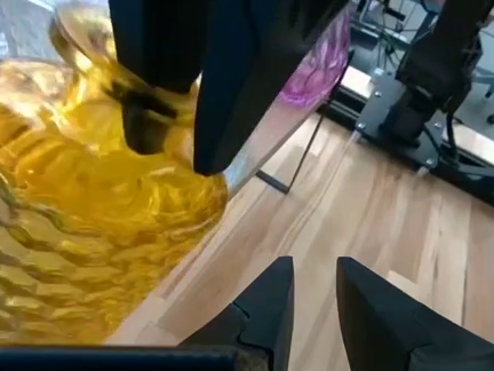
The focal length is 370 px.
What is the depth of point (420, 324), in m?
0.066
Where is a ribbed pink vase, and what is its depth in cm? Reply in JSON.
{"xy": [310, 84], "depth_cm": 26.6}
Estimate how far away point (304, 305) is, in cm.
34.7
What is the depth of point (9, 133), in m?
0.081
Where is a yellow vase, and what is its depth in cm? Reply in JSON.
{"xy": [73, 216], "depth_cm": 7.9}
